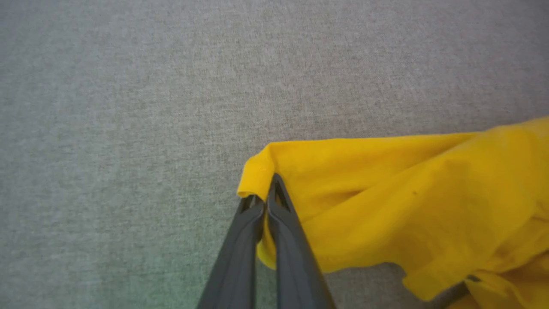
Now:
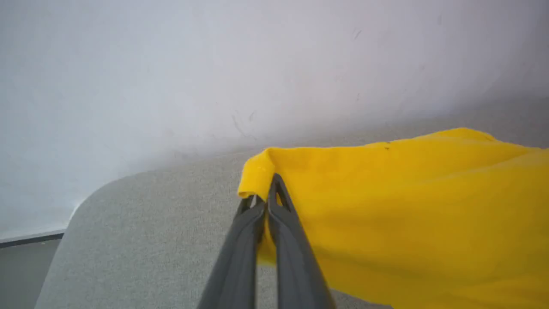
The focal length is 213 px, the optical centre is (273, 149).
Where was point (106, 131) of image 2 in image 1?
out of view
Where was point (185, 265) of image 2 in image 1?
[54, 75]
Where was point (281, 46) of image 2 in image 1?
out of view
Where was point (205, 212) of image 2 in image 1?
[100, 15]
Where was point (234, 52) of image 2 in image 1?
out of view
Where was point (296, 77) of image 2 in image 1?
out of view
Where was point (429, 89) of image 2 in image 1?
out of view
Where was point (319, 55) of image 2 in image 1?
out of view
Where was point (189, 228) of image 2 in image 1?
[72, 33]
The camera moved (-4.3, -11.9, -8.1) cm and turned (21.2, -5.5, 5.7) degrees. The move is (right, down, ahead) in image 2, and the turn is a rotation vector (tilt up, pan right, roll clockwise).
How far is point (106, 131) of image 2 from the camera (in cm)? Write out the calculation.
In image 1: out of view, so can't triangulate
Depth ≈ 43.9 cm
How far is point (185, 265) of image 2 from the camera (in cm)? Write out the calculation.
In image 1: (54, 75)
Lens distortion: too large to triangulate
Depth ≈ 25.2 cm
